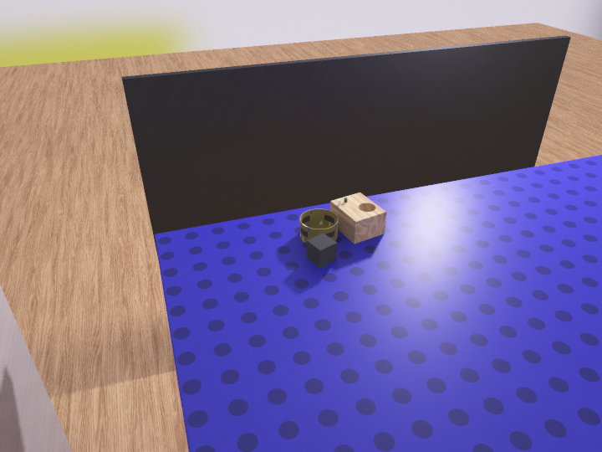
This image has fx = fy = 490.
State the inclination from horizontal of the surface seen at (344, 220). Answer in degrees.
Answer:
90
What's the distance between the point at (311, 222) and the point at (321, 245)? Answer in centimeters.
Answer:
11.1
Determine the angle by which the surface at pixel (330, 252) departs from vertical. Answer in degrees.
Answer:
0
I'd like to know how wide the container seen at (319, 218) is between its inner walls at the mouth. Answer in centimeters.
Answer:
6.3
